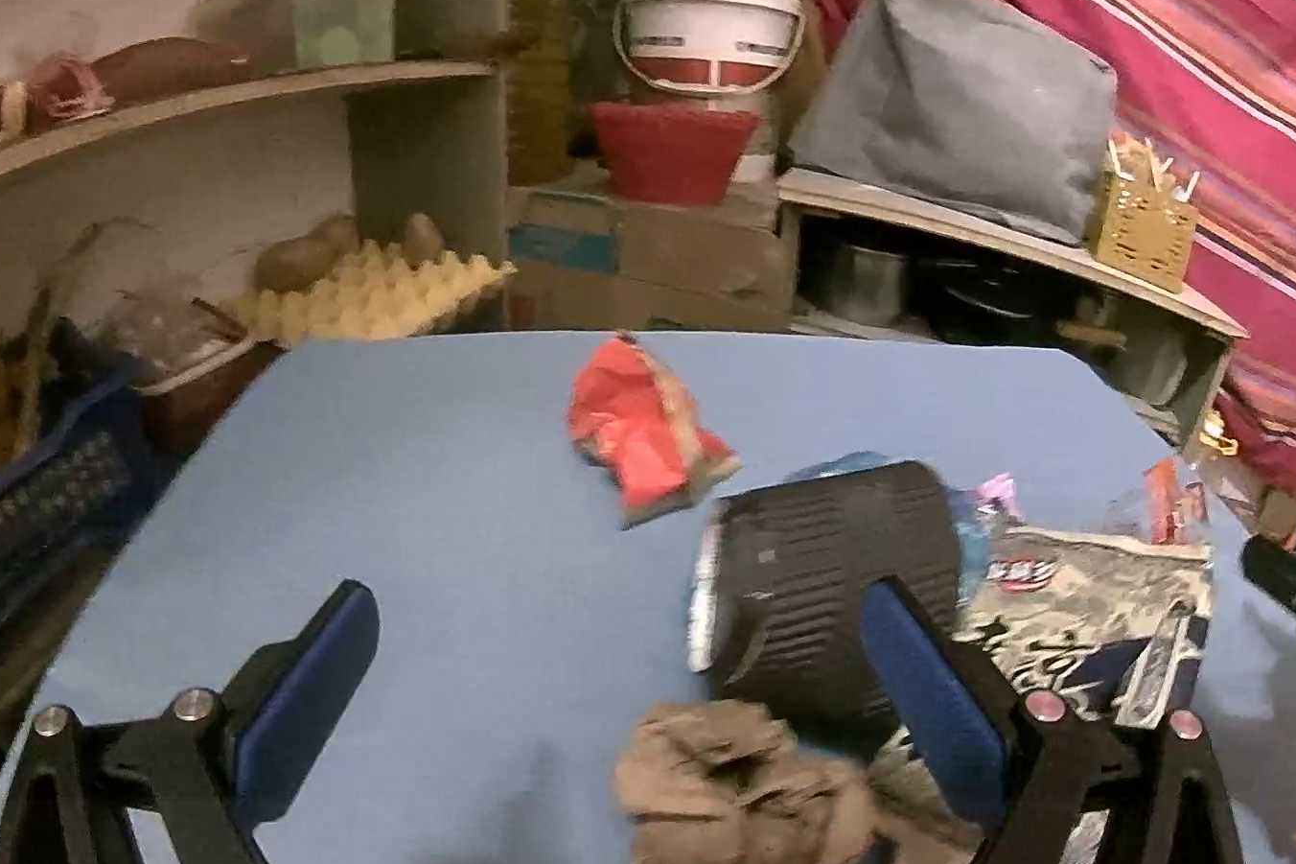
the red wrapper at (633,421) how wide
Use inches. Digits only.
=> 2.2
